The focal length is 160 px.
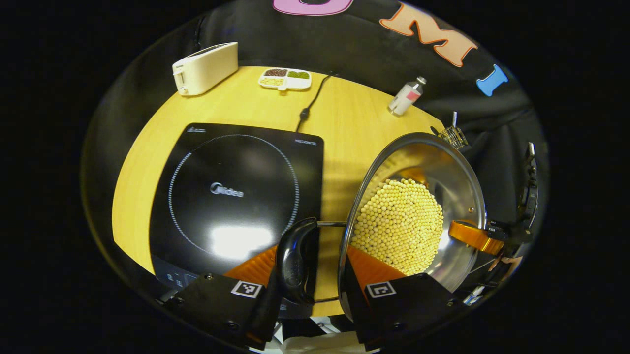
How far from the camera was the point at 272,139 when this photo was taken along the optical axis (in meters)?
0.229

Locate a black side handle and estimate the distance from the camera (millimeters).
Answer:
(294, 260), 93 millimeters

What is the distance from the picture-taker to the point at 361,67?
420 mm

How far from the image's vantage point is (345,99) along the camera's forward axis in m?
0.408

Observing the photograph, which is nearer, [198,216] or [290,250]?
[290,250]

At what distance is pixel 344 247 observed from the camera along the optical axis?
95 mm

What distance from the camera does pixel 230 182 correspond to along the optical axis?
0.606ft

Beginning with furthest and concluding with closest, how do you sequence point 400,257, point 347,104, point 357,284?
point 347,104 → point 400,257 → point 357,284

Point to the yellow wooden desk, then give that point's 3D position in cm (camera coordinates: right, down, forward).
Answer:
[344,118], at (7.3, -17.3, 36.3)

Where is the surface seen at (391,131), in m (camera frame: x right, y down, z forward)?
(0.213, -0.154, 0.390)

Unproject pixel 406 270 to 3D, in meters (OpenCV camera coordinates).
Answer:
(0.116, 0.132, 0.146)

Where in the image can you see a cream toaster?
[206,68]

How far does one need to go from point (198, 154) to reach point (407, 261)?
336 mm

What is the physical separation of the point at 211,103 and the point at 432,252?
56.2cm

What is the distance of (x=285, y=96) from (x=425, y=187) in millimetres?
386

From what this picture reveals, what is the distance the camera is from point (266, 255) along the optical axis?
10.6cm

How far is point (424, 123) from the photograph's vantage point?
0.486 m

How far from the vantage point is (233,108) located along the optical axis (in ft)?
0.970

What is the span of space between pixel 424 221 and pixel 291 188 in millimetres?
191

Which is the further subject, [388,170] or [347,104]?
[347,104]

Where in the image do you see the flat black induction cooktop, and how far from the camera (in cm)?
(236, 191), 18.2 cm
